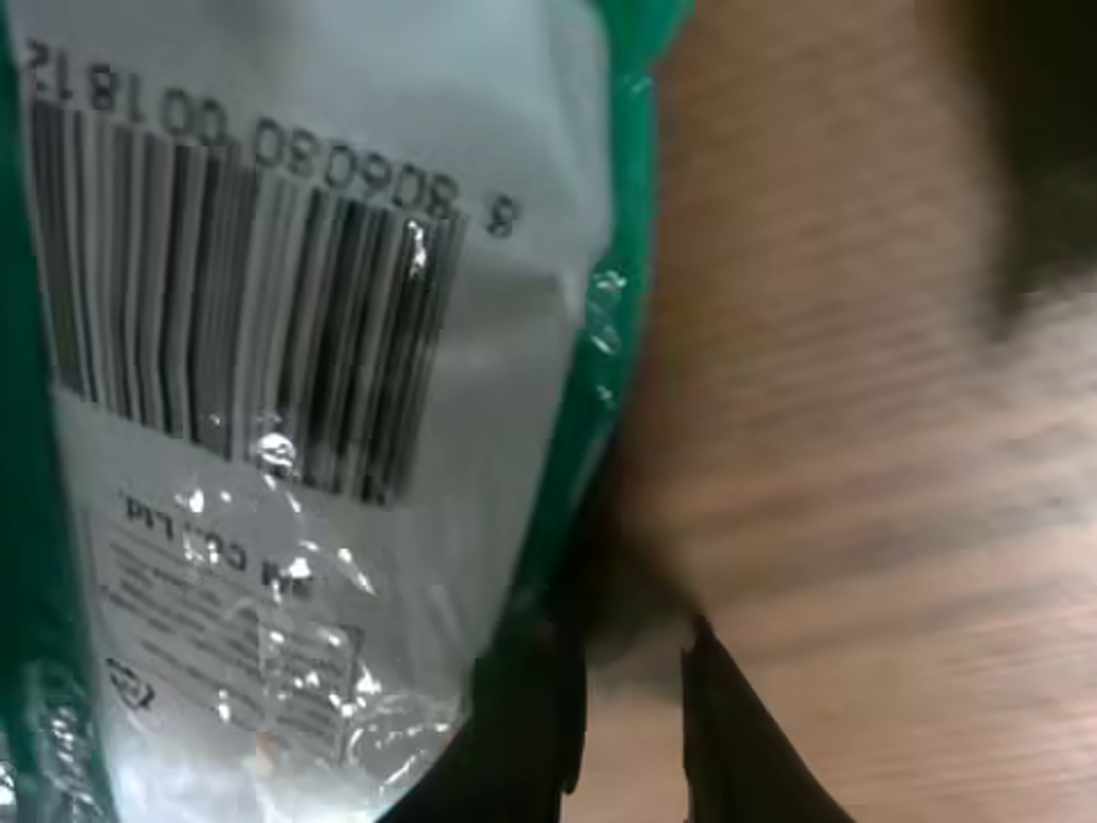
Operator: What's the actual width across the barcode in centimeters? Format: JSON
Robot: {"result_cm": 3.9}
